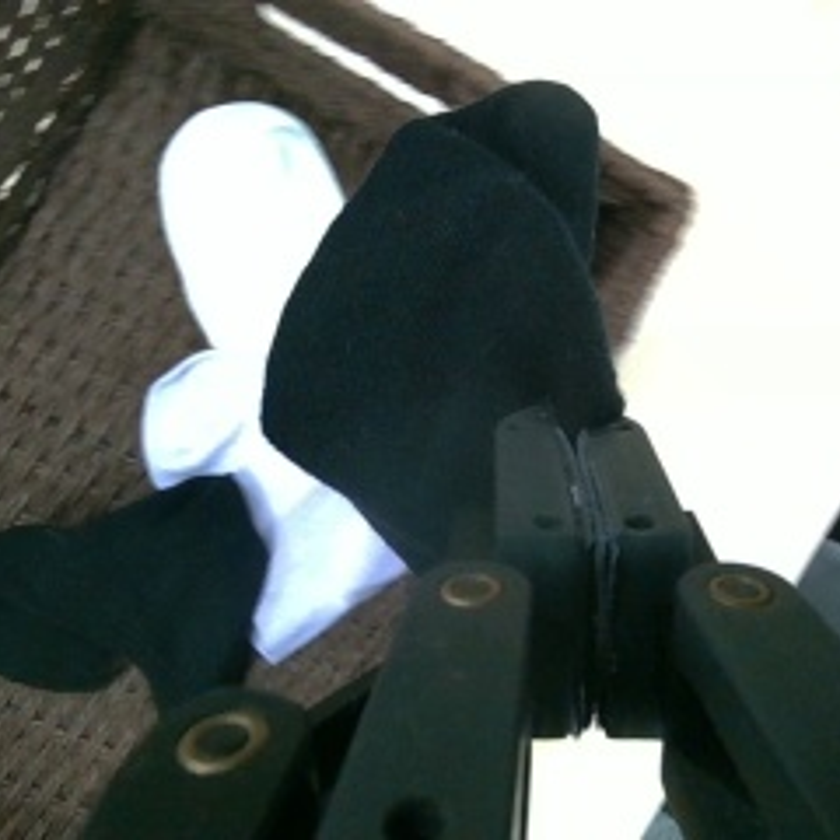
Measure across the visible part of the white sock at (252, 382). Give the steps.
Real size: about 24.8 cm
Edge pixels: (208, 110), (296, 649)
Size in the image = sqrt((296 - 208)^2 + (649 - 110)^2) = 546 px
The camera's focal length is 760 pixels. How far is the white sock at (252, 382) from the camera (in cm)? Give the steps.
Distance from the camera = focal length * real size / size in the image = 760 * 24.8 / 546 = 34.5 cm
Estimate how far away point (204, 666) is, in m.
0.325
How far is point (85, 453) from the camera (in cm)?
35.0
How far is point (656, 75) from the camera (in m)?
0.382
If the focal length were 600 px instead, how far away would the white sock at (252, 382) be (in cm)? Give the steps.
Distance from the camera = focal length * real size / size in the image = 600 * 24.8 / 546 = 27.3 cm
